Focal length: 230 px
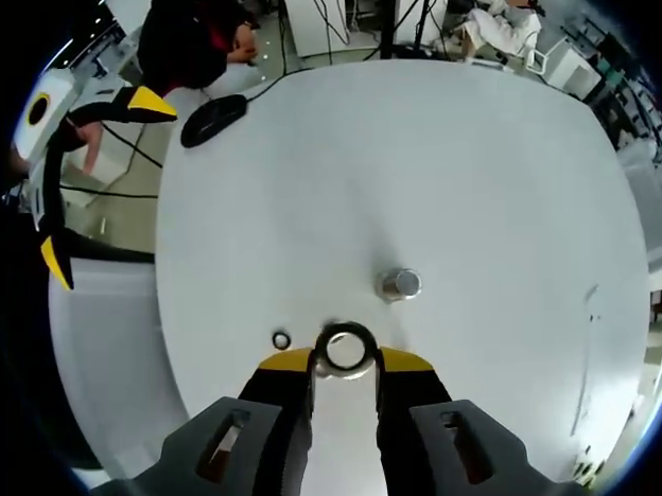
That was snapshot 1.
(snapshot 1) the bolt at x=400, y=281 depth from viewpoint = 13.0 centimetres
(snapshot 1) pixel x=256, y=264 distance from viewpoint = 21.1 centimetres
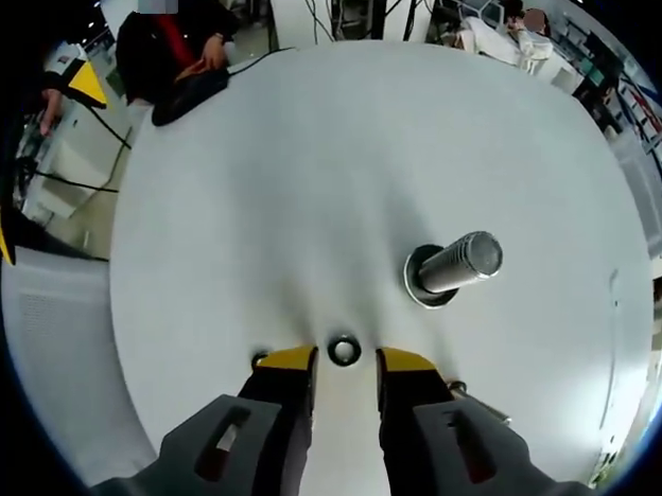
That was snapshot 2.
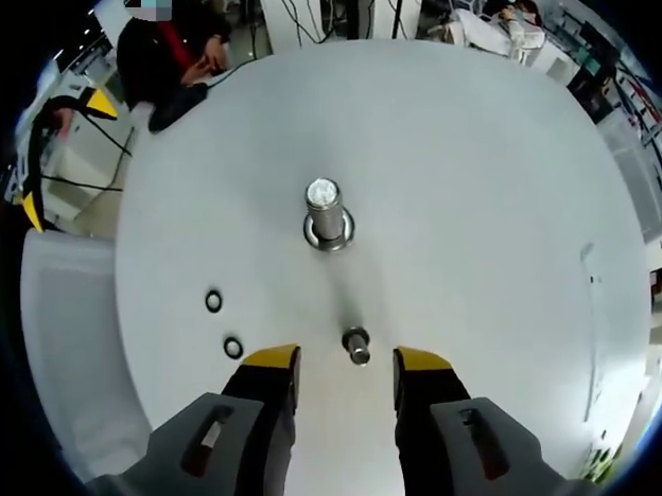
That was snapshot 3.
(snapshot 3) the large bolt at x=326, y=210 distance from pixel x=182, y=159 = 21.9 centimetres
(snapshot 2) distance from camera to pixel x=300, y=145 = 16.2 centimetres
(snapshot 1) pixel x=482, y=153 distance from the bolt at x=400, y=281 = 21.4 centimetres
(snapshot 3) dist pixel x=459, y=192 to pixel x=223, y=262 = 21.6 centimetres
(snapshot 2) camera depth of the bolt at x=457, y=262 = 7.5 centimetres
